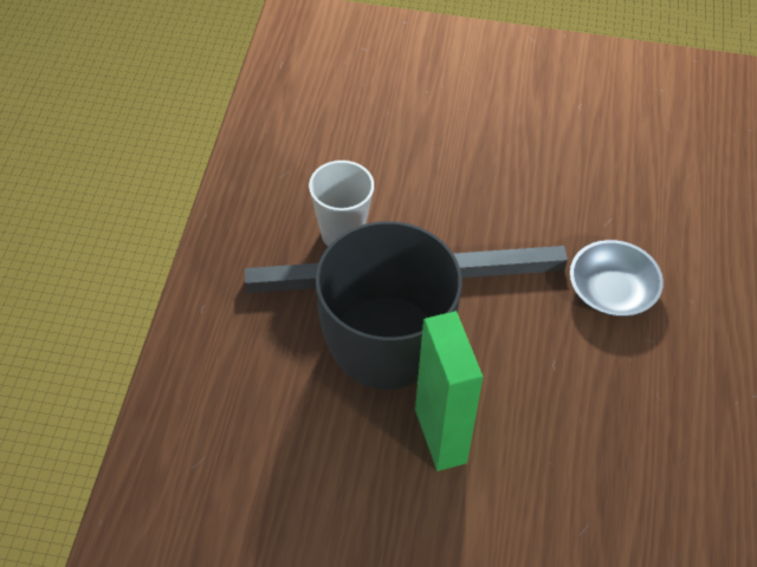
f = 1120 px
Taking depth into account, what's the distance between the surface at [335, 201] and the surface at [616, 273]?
275 millimetres.
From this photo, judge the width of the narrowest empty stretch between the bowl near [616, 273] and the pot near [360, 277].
122 millimetres.
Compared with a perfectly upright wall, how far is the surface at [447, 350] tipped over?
90 deg.
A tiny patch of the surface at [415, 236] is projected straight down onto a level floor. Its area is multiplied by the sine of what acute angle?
1 deg.
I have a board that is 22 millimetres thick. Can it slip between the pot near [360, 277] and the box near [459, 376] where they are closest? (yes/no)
No.
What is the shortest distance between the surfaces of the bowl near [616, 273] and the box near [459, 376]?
160 millimetres.
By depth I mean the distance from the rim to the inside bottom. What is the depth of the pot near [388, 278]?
96 millimetres.
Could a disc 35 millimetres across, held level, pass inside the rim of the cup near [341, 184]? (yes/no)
Yes.
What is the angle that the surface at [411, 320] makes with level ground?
0 deg.
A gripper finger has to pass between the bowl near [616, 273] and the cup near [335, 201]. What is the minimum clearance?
194 millimetres.
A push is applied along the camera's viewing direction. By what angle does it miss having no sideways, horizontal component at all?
35 deg.
